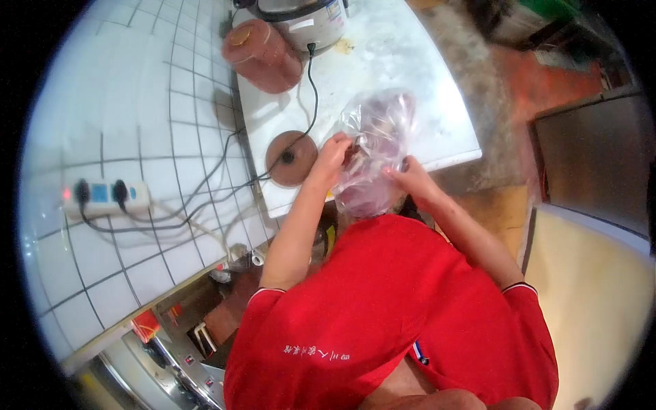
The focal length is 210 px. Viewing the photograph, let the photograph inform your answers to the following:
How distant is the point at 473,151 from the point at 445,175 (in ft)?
3.17

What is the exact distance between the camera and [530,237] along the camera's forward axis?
4.645ft

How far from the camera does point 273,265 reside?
0.39 m

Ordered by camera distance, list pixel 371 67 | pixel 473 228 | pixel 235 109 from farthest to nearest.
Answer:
pixel 235 109 > pixel 371 67 > pixel 473 228

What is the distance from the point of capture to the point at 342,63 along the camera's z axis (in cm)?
51.2

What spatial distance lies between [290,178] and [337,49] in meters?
0.42

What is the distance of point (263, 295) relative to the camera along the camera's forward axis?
0.32m

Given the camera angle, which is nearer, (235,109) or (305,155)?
(305,155)

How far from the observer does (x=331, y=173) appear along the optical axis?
43.1 centimetres

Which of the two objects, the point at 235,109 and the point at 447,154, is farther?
the point at 235,109

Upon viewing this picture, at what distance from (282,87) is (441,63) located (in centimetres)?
48.8

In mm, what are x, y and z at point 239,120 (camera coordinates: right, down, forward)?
(-380, -327, 658)

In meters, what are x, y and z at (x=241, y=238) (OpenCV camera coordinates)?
(-0.291, 0.082, 0.553)

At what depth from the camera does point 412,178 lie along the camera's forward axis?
0.41 metres

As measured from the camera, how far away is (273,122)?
0.57 m

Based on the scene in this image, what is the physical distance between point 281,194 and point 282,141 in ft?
0.50

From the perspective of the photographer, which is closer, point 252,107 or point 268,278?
point 268,278

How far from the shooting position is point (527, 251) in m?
1.49

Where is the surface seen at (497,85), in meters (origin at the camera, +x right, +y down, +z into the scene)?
(1.268, -1.026, 1.153)

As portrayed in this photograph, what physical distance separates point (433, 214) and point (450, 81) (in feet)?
1.35

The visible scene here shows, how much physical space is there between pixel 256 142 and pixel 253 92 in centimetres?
16.9

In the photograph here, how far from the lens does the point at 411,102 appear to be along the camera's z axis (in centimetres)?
42.1

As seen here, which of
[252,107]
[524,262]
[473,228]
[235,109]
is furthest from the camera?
[524,262]
